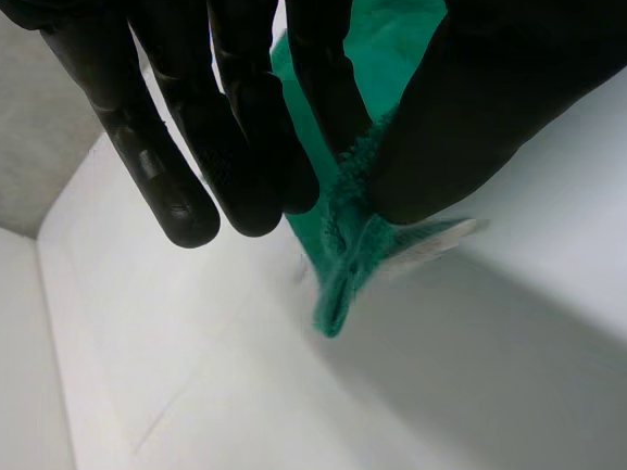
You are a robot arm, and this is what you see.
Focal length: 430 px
The camera sees the surface at (576, 443) at a depth of 15.9 centimeters.
Along the optical axis, the surface at (210, 429) lies beyond the surface at (391, 462) by 7.8 centimeters.
The distance from the surface at (625, 213) to the surface at (262, 239) is 21.6 centimeters.
The Euclidean distance from the surface at (349, 368) to the surface at (210, 429) measures 11.2 centimeters.
